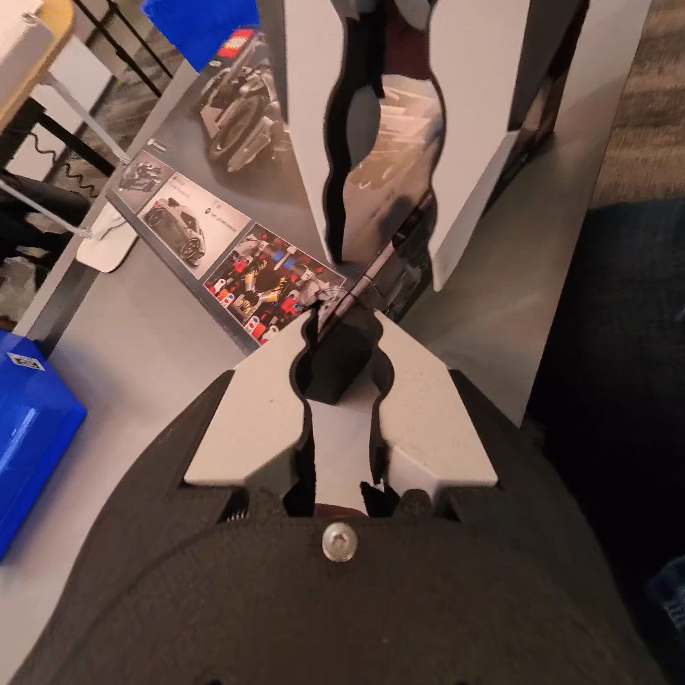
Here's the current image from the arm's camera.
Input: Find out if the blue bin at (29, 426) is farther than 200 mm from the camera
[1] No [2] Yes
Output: [2] Yes
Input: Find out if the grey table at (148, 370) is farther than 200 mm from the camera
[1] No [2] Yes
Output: [2] Yes
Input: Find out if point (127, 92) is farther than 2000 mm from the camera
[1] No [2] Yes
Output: [2] Yes
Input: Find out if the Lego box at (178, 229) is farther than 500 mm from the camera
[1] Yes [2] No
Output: [2] No
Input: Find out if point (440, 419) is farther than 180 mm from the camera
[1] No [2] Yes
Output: [1] No
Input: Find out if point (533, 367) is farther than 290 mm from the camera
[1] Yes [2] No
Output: [2] No
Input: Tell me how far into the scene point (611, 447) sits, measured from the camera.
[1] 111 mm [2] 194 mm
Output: [2] 194 mm
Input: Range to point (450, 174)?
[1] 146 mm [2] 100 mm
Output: [2] 100 mm
